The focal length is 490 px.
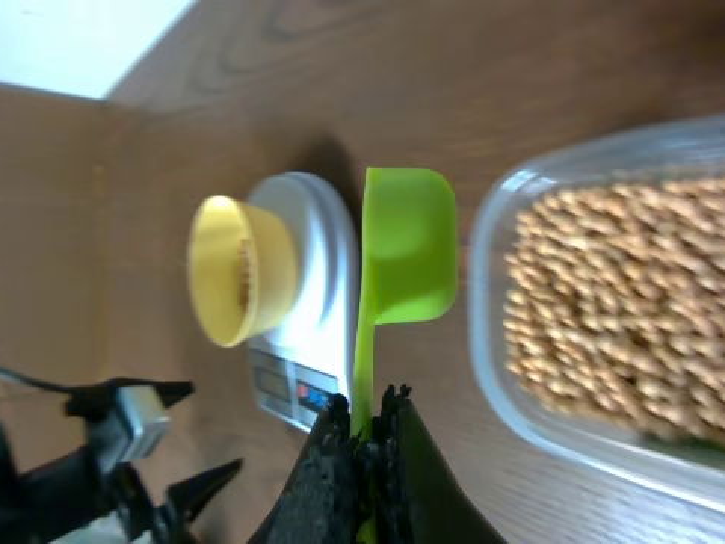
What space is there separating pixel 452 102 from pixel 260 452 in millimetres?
402

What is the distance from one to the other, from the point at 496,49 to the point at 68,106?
98.8 centimetres

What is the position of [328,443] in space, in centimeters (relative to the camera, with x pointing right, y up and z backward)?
(-0.6, -2.8, -8.0)

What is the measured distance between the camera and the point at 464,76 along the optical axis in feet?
0.992

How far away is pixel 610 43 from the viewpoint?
0.236 m

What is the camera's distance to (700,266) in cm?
17.5

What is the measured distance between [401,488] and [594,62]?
0.811 ft

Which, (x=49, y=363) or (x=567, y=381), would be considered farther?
(x=49, y=363)

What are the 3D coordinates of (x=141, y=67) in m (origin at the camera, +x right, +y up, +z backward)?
(-0.364, 0.337, -0.793)

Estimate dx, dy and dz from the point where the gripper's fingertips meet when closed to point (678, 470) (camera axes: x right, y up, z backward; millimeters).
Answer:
(106, -31, -66)

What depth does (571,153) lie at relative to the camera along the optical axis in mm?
180

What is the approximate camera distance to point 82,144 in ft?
3.269

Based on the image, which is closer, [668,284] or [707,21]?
[668,284]

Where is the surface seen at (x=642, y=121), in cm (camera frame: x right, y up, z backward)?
(12.9, 6.9, -22.6)

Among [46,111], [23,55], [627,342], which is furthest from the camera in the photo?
[46,111]

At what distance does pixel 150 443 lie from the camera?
0.353m

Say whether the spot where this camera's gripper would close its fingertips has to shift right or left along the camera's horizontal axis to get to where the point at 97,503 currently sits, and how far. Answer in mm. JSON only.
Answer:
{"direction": "left", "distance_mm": 199}

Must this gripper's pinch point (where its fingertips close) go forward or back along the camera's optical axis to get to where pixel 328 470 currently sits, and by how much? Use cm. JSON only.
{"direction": "back", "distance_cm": 2.3}

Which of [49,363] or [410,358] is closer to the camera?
[410,358]

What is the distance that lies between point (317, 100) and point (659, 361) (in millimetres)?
336

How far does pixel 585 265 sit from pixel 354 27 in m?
0.281

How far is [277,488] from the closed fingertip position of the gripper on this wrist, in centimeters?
44.9

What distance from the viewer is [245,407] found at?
0.542 metres

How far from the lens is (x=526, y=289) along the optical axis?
0.689 feet

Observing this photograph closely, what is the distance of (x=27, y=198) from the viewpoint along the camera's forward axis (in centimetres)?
94.0

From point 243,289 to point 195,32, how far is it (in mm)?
388

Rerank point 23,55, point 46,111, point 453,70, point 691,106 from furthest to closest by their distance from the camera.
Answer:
point 46,111, point 23,55, point 453,70, point 691,106
